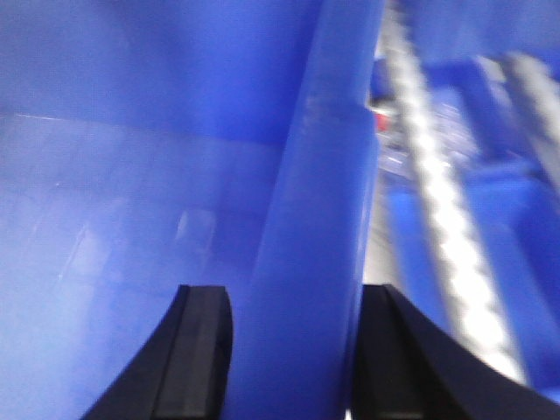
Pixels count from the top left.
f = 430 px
(1) Now determine: the spot at pixel (375, 30) or the spot at pixel (161, 339), which is farther from the camera?
Solution: The spot at pixel (375, 30).
(2) How do the spot at pixel (303, 191) and the spot at pixel (188, 89) compare, which is closer to the camera?
Solution: The spot at pixel (303, 191).
(3) camera to the spot at pixel (143, 173) longer than camera to the spot at pixel (7, 273)?
Solution: Yes.
(4) What's the camera's distance to the spot at pixel (183, 241)?
Solution: 28.8 centimeters.
